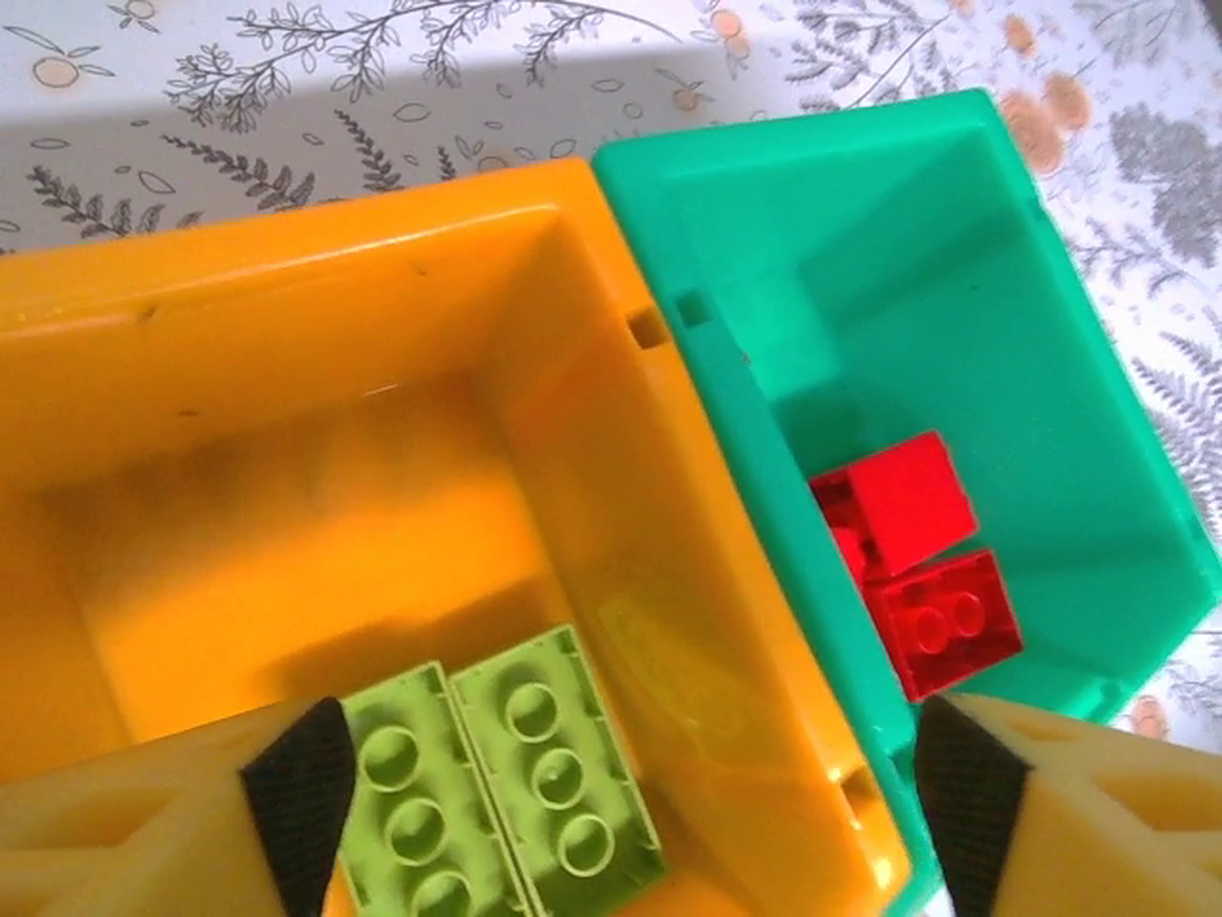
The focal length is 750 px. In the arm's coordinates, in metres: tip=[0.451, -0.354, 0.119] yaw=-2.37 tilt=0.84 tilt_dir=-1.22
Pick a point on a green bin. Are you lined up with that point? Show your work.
Green bin: pixel (900, 266)
Spot straight below the gripper: (478, 713)
Gap right in the image ≈ 0.109 m
Gap up in the image ≈ 0.120 m
Image right, in the arm's axes = (cos(yaw), sin(yaw)) = (cos(-2.37), sin(-2.37)) = (-0.717, -0.697)
Image up, in the arm's axes = (-sin(yaw), cos(yaw)) = (0.697, -0.717)
Move = gap right × image right + gap up × image up = 0.109 × (-0.717, -0.697) + 0.120 × (0.697, -0.717) = (0.005, -0.162) m
Goal = tip + move = (0.451, -0.354) + (0.005, -0.162) = (0.456, -0.516) m
Distance to move = √(0.005² + (-0.162)²) = 0.162 m
Lined up (within 0.02 m)? 0.162 ≥ 0.02, so no
